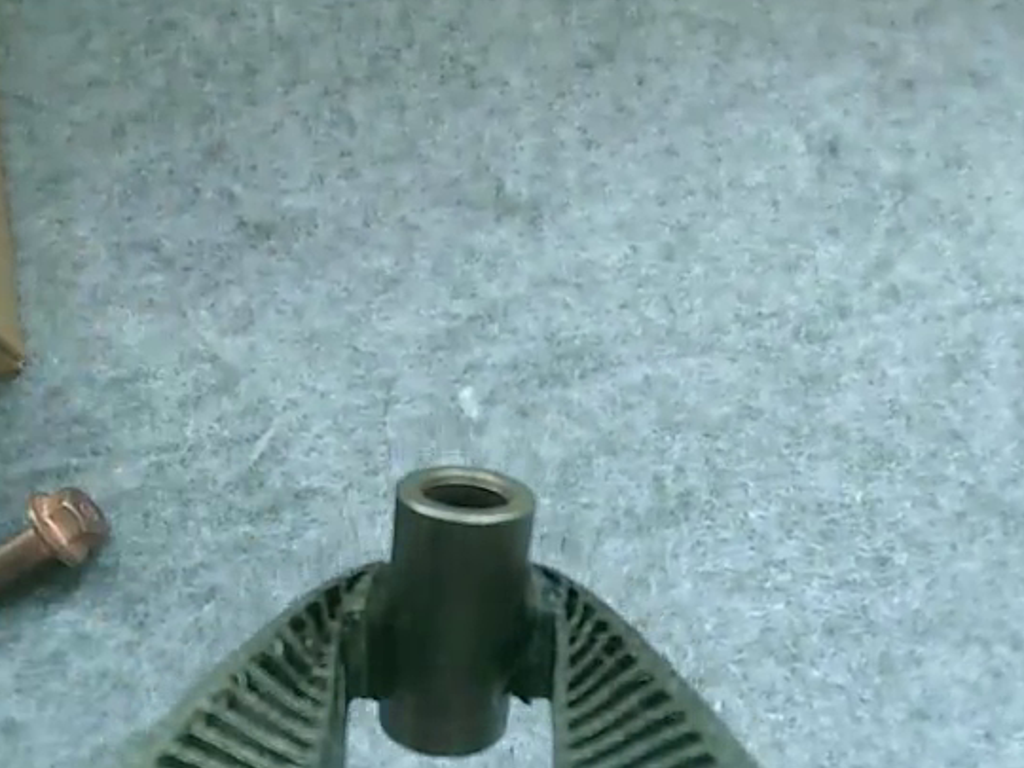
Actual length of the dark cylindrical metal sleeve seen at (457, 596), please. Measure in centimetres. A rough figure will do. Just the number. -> 4
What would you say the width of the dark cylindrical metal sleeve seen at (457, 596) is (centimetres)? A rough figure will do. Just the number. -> 2
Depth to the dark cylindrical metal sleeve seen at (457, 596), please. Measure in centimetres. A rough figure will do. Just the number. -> 10
